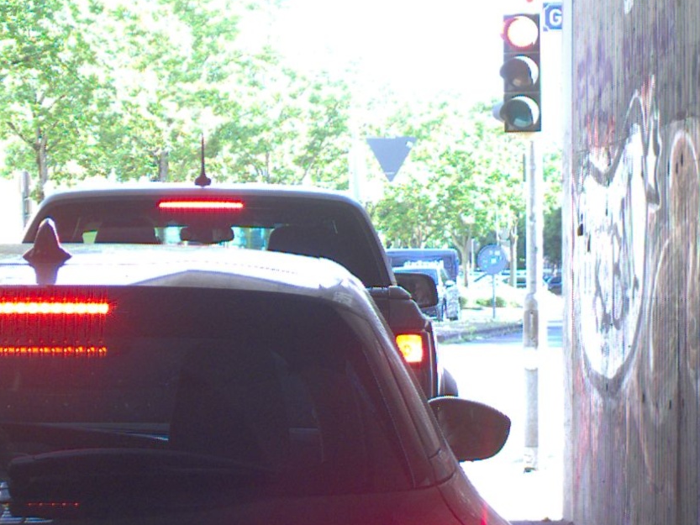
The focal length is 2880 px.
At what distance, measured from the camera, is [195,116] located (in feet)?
260

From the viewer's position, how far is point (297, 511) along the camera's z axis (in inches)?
177

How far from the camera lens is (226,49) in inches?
3046

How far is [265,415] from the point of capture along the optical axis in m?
4.73

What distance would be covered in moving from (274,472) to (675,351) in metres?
8.28

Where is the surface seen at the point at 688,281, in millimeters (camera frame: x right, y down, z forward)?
(1445, 82, 12304)

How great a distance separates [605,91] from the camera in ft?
50.3

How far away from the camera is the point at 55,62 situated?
6141 cm

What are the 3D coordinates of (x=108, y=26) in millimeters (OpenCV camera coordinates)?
(-4885, -4744, 58276)

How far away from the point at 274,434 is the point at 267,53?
241ft

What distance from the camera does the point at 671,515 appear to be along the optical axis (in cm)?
1283

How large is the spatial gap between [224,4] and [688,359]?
66462mm

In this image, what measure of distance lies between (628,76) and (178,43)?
54018 millimetres

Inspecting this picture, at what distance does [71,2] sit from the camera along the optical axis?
5597 cm

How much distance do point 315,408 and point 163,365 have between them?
0.26 meters

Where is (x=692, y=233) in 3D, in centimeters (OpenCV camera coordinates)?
(145, -12, 1225)

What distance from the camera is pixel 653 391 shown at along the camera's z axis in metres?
13.5

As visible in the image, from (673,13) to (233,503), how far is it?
338 inches
